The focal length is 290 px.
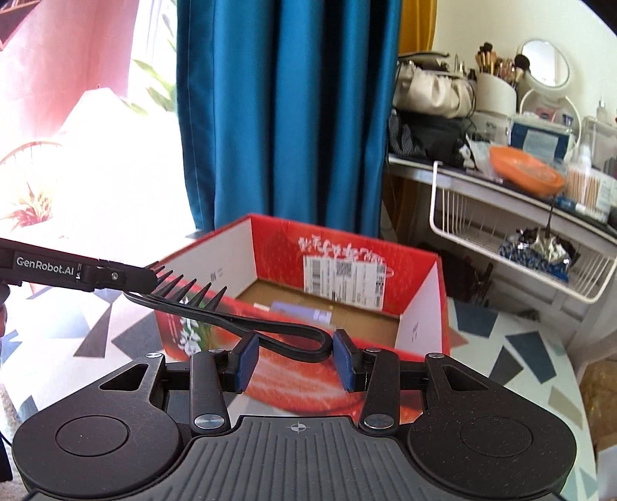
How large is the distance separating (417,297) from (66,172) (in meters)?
0.932

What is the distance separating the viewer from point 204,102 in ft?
1.675

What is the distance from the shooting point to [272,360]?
0.815ft

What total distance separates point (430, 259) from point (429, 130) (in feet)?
0.964

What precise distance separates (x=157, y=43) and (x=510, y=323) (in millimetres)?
1199

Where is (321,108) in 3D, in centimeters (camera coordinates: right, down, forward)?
(4.5, -27.7, 44.0)

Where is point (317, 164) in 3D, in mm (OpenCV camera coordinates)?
(40, -192, 500)

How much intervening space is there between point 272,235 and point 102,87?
72.6cm

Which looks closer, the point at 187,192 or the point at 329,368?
the point at 329,368

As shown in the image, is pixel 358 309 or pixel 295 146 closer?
pixel 358 309

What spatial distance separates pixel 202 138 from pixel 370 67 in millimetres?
385

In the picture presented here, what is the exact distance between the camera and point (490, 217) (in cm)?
82.5

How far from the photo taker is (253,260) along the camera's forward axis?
0.481 metres

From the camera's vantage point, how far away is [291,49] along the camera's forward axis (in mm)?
384

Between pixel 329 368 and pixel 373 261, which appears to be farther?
pixel 373 261

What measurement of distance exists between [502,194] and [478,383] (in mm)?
418

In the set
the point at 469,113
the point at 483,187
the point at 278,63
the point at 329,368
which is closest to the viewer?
the point at 329,368

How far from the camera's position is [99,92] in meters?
0.574

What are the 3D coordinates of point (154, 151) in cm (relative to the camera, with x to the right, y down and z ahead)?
(-46.0, -38.5, 79.8)

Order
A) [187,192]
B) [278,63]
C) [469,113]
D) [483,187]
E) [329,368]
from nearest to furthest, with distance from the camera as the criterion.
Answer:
[329,368] → [483,187] → [278,63] → [469,113] → [187,192]

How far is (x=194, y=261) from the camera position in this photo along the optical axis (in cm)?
34.8

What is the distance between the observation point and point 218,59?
0.402 metres

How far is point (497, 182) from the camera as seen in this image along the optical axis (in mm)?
348
